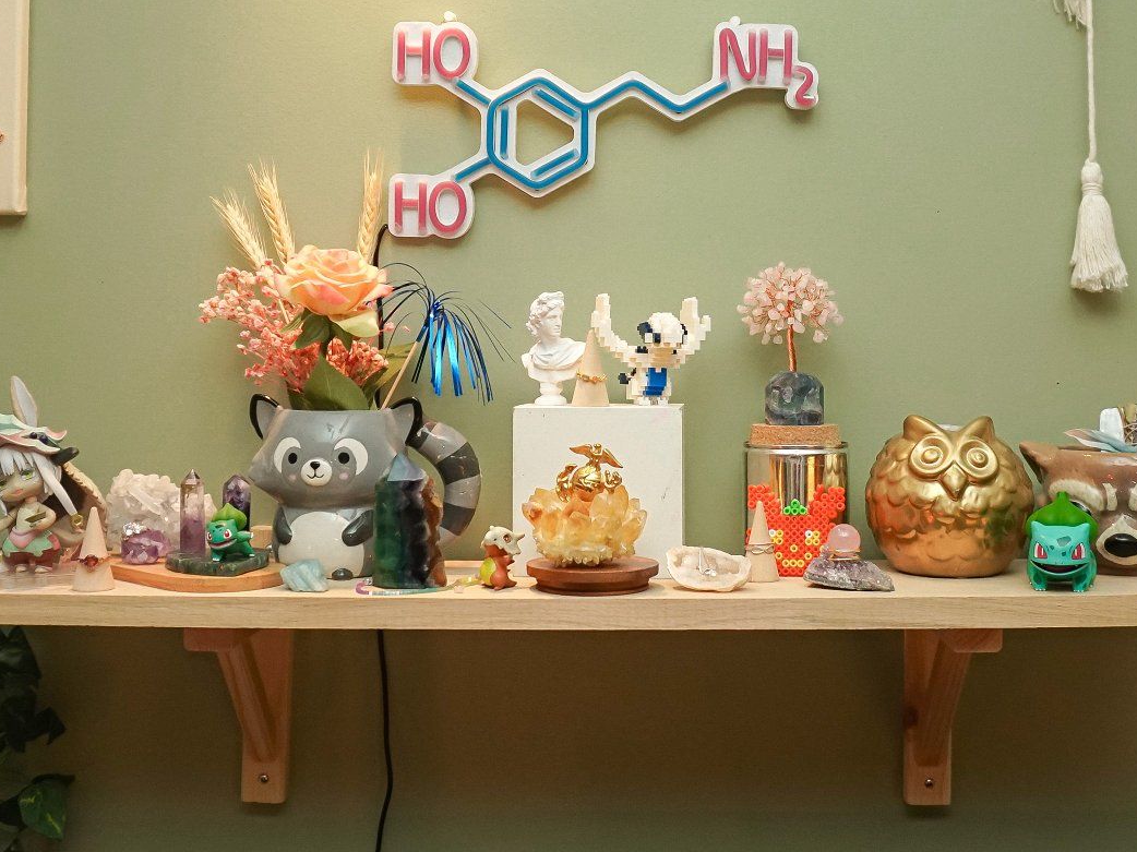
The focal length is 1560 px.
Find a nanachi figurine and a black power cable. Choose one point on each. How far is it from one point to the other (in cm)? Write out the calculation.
Nanachi figurine: at (31, 491), depth ≈ 98.1 cm
Black power cable: at (384, 772), depth ≈ 113.7 cm
Gap in the image plane ≈ 30.1 cm
Depth gap = 113.7 − 98.1 = 15.6 cm
Distance = √(gap in the image plane² + depth gap²) = √(30.1² + 15.6²) = 33.9 cm
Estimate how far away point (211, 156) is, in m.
1.15
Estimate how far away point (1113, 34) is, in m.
1.14
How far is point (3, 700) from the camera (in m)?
1.10
